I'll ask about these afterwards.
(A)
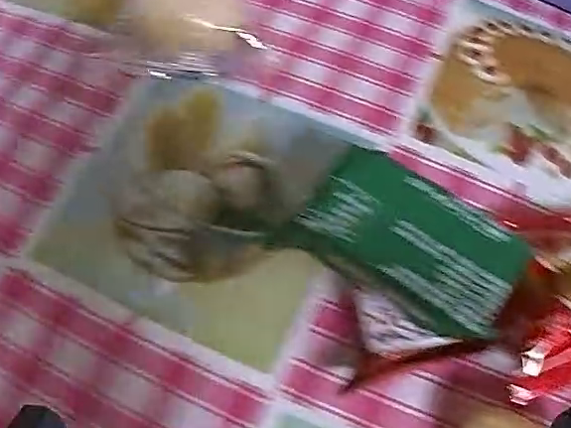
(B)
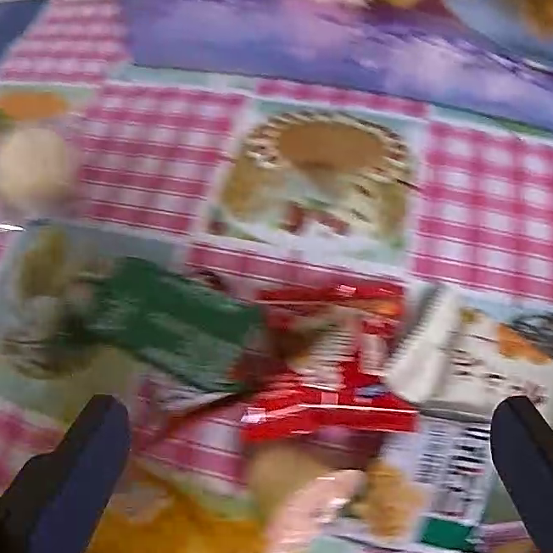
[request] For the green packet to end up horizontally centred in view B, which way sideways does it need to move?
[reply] right
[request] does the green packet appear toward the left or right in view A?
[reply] right
